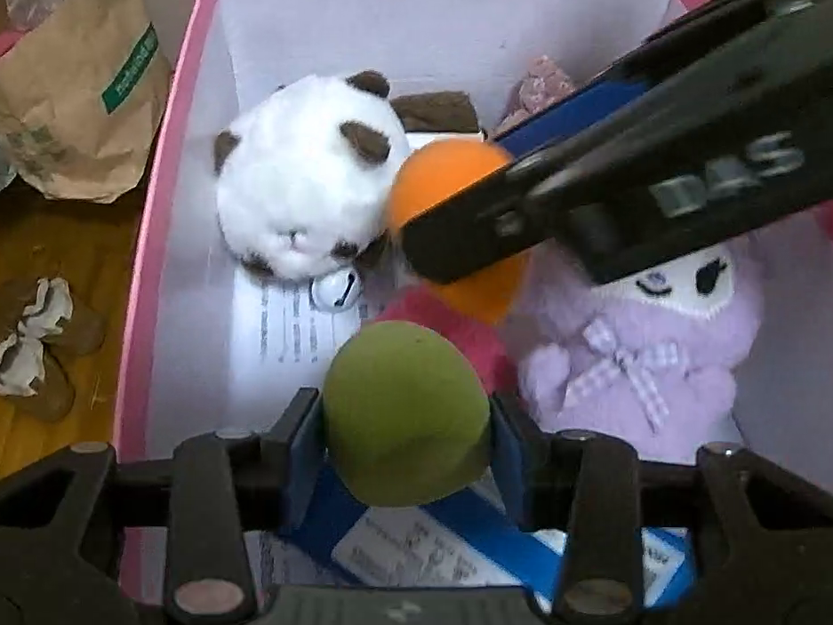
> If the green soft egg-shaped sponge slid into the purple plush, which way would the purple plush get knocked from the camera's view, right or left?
right
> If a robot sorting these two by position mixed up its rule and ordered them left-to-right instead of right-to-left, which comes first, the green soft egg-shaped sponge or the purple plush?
the green soft egg-shaped sponge
